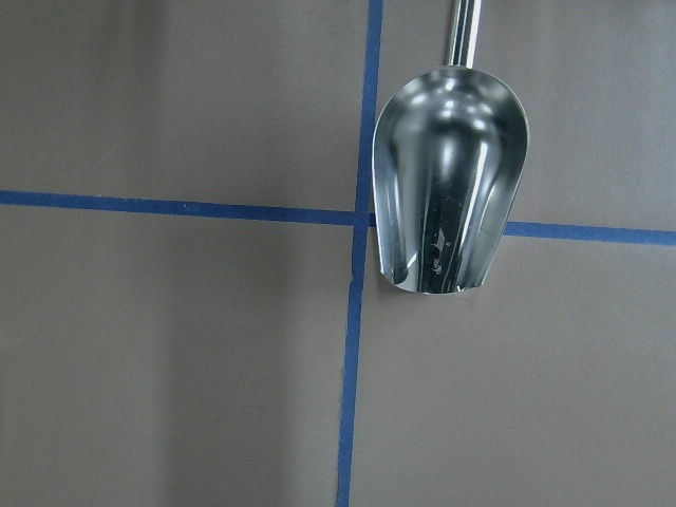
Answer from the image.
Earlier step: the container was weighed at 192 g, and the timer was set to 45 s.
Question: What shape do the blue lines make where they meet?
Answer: A cross

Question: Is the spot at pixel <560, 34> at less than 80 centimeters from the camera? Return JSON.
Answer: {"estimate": true}

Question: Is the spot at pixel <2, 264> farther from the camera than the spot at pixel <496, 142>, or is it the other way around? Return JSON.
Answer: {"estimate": "spot at pixel <2, 264>"}

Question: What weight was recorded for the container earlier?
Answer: 192 g

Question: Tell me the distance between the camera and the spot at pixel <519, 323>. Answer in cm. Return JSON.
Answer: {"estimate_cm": 34.6}

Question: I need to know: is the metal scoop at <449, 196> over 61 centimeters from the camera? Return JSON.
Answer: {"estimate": false}

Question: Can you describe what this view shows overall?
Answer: A shiny metal scoop lies on a flat, dull grey-brown surface, with its handle running off the top of the view. Blue lines cross the surface, one running up and down and the other side to side, and the scoop rests partly over the side-to-side one.

